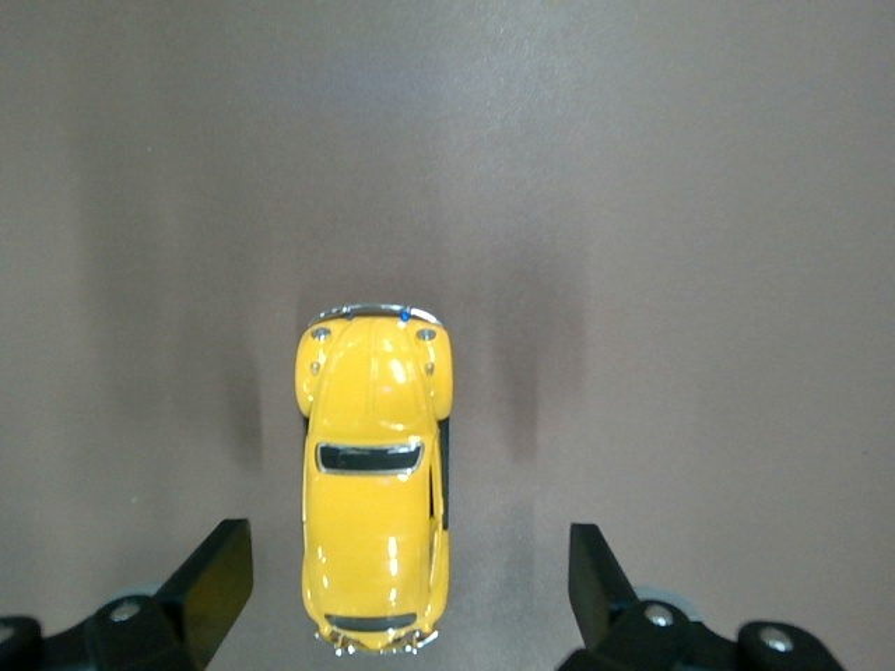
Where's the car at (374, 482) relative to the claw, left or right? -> left
